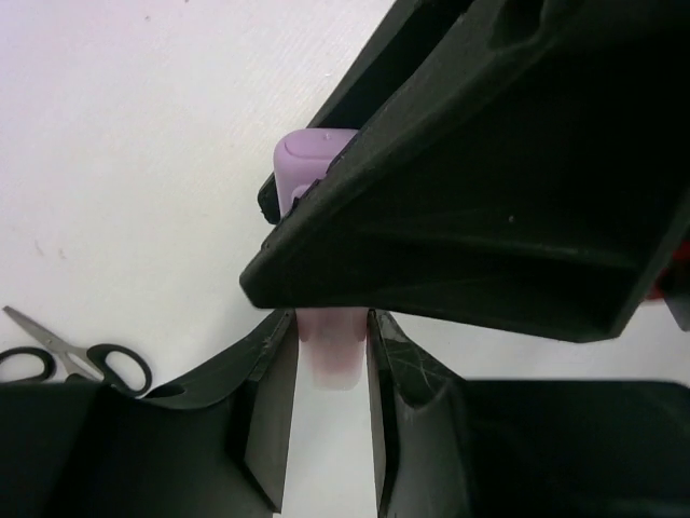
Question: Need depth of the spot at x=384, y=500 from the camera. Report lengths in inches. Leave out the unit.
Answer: 3.2

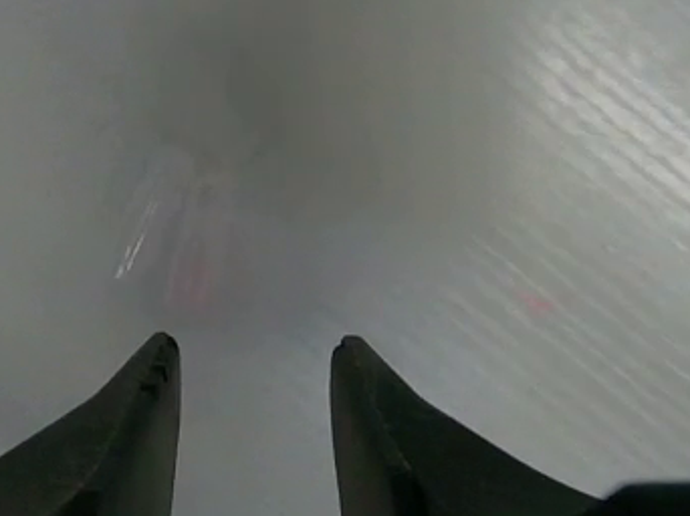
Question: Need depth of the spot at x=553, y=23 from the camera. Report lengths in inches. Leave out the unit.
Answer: 6.4

